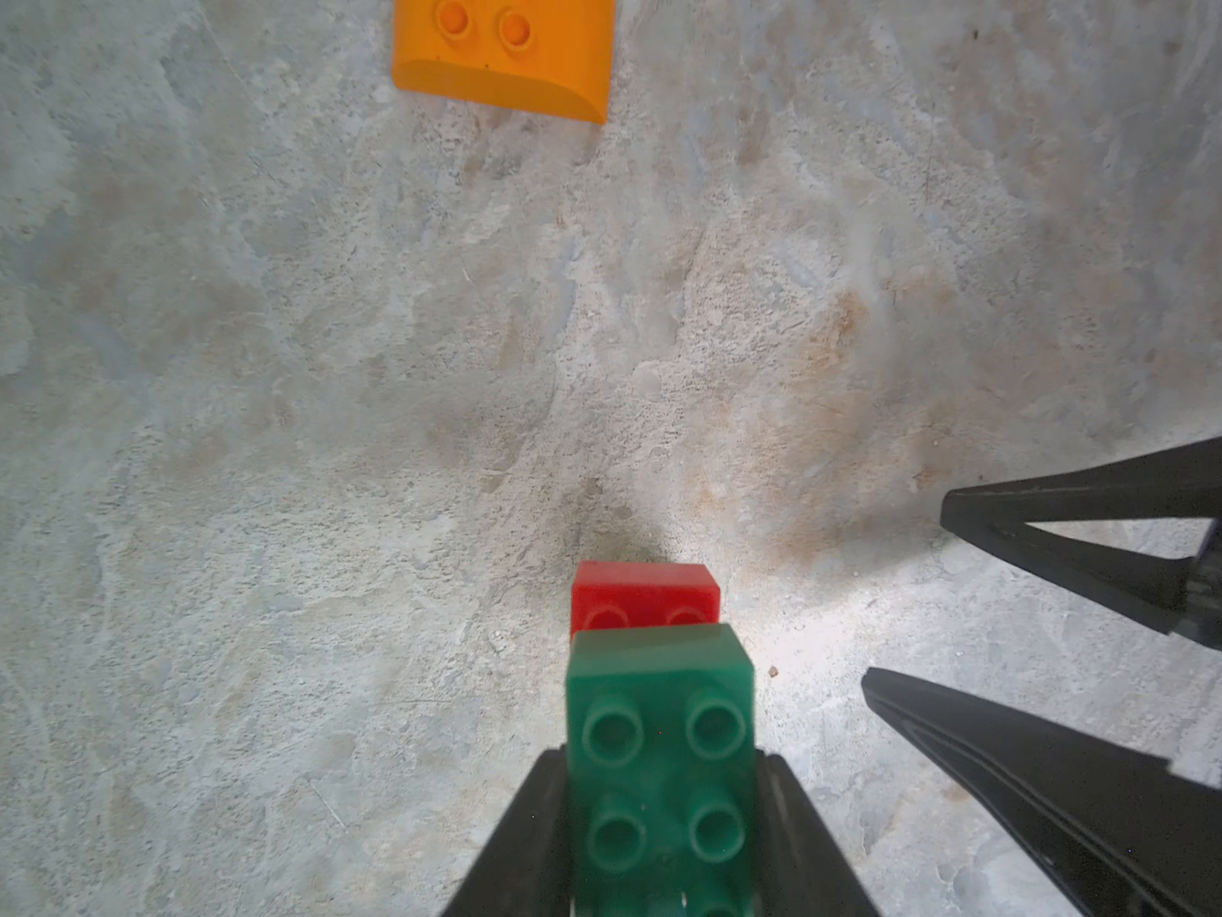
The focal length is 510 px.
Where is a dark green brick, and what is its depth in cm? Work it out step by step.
Location: (661, 685)
Edges: (569, 772), (754, 770)
Span in pixels = sqrt((754 - 569)**2 + (772 - 770)**2) = 185 px
True span ~ 2.8 cm
Distance from the camera = focal length * true span / span in pixels = 510 * 2.8 / 185 = 7.7 cm
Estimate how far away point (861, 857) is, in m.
0.207
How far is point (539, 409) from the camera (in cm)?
16.5
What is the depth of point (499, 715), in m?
0.184
